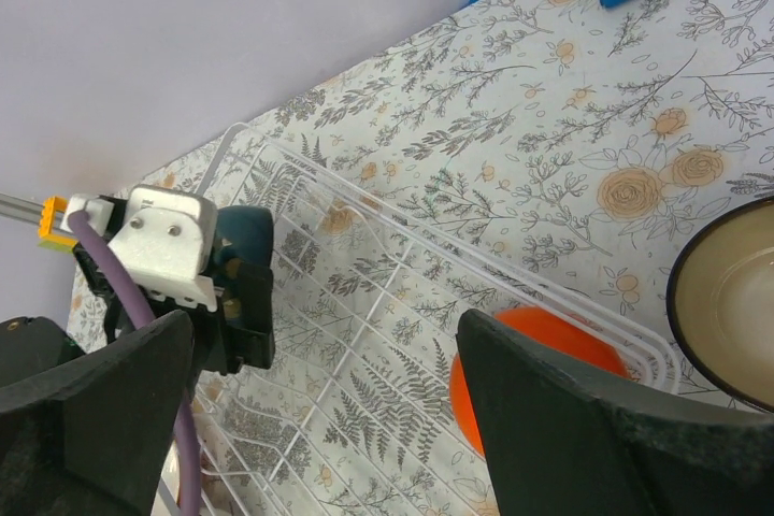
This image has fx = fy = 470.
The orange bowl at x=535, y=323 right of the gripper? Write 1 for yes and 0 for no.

1

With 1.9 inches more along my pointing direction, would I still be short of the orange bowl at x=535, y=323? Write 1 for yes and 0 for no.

1

